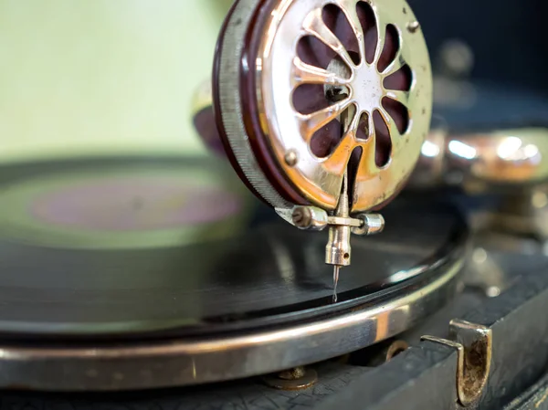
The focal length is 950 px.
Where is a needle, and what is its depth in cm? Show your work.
Location: (335, 281)
Endpoints: (334, 301), (336, 265)
Apparent size = √((336 − 334)² + (301 − 265)²) = 36 px
Physical size ≈ 1.0 cm
Distance = focal length × physical size ÷ apparent size = 950 × 1.0 ÷ 36 = 26.4 cm
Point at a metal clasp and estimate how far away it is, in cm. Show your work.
Location: (468, 357)
Endpoints: (464, 320), (474, 401)
Apparent size = √((474 − 464)² + (401 − 320)²) = 82 px
Physical size ≈ 2.2 cm
Distance = focal length × physical size ÷ apparent size = 950 × 2.2 ÷ 82 = 25.5 cm
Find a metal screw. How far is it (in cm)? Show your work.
Location: (292, 379)
Endpoints: (265, 382), (317, 376)
Apparent size = √((317 − 265)² + (382 − 376)²) = 52 px
Physical size ≈ 1.4 cm
Distance = focal length × physical size ÷ apparent size = 950 × 1.4 ÷ 52 = 25.6 cm
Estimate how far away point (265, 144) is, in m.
0.240
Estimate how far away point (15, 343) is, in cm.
23.1
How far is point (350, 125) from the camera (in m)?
0.254
